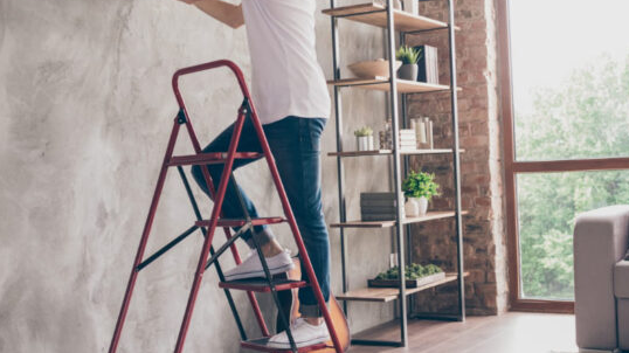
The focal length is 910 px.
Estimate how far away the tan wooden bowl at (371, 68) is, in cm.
455.1
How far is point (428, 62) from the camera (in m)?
5.129
